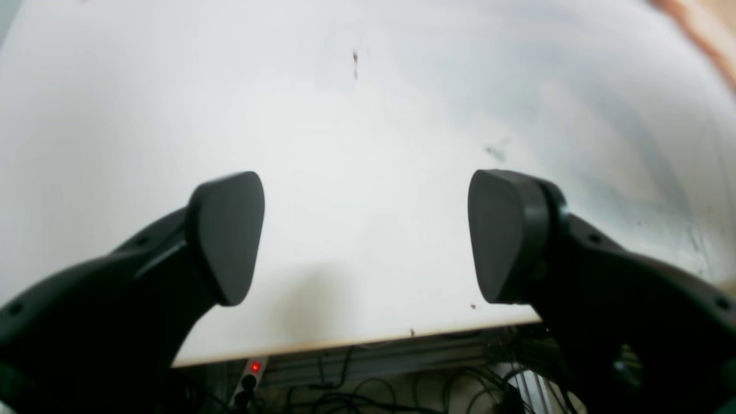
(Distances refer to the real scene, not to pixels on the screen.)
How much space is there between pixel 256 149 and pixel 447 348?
2.659 feet

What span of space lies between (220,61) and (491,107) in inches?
9.12

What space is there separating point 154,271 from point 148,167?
0.235 metres

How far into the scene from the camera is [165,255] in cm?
6.8

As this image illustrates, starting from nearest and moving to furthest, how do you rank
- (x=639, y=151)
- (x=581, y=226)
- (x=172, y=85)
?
(x=581, y=226), (x=639, y=151), (x=172, y=85)

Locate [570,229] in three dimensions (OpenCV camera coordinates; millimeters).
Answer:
(45, 4, 72)

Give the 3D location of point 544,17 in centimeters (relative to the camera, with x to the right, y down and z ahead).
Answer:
(12.6, -14.3, 23.0)

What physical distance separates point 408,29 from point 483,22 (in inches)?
2.26

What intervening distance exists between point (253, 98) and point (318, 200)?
0.110 meters

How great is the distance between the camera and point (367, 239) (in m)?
0.200

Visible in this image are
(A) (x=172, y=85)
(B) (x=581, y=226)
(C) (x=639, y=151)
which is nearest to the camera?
(B) (x=581, y=226)

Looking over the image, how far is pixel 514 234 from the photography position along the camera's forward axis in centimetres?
7.4

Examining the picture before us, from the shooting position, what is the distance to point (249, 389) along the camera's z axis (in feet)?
2.918

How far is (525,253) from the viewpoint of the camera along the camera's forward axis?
72mm

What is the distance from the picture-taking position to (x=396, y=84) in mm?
232

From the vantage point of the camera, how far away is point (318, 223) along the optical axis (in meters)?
0.209

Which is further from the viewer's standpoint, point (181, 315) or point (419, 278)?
point (419, 278)

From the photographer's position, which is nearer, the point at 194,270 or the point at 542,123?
the point at 194,270

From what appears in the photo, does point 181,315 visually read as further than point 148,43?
No

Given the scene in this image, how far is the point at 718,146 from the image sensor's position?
0.179 m

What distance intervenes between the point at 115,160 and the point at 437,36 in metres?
0.282

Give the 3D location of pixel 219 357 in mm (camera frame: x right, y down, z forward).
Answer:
(-97, 93, 195)

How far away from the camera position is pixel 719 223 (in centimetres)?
16.7
